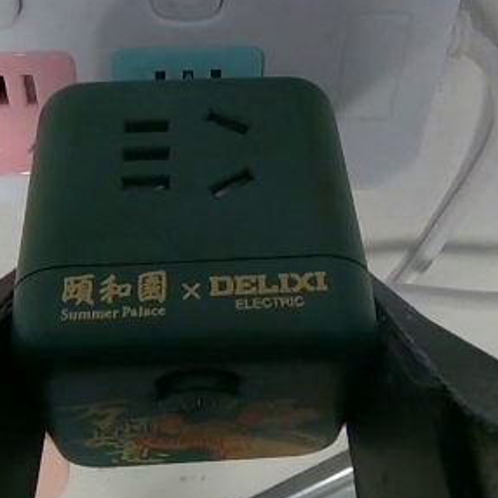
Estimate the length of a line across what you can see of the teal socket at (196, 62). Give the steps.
Actual span ≈ 3.4 cm
Endpoints: (111, 65), (263, 61)
Span in pixels = √((263 - 111)² + (65 - 61)²) = 152 px
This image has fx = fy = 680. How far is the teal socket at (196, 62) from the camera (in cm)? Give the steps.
Depth = focal length · actual span / span in pixels = 680 · 3.4 / 152 = 15.2 cm
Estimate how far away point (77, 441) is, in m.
0.118
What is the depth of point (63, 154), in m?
0.118
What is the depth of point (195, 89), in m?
0.127
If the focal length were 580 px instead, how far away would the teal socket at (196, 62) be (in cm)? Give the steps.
Depth = focal length · actual span / span in pixels = 580 · 3.4 / 152 = 13.0 cm
